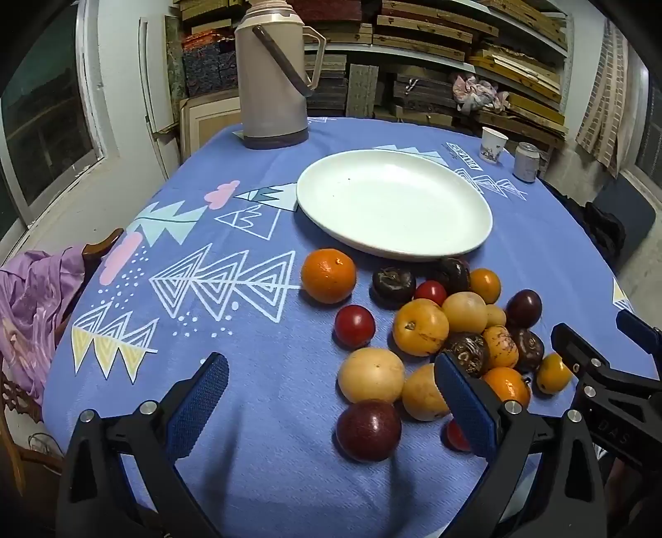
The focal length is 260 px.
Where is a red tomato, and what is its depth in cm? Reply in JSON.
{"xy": [355, 324], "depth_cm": 18.5}
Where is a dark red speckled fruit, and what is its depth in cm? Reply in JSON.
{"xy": [368, 430], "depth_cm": 12.3}
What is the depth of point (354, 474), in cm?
13.1
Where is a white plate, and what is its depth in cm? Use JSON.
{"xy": [389, 204], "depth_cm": 32.4}
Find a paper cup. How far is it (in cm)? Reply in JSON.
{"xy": [492, 142], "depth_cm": 46.7}
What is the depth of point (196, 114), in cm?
112.1
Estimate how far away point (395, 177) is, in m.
0.38
